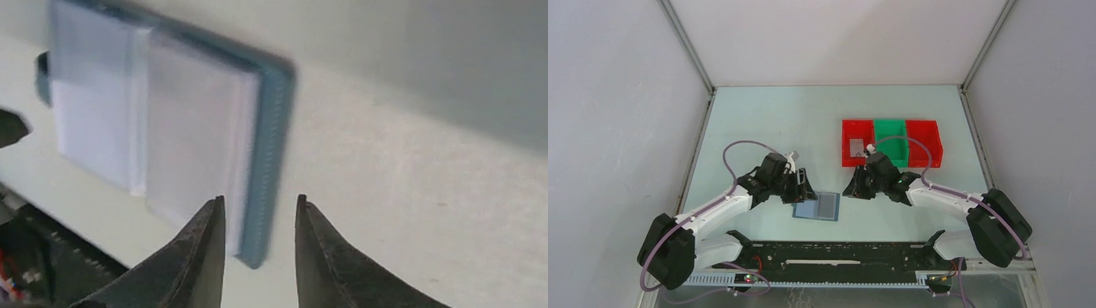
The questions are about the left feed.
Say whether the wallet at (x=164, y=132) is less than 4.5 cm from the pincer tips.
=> no
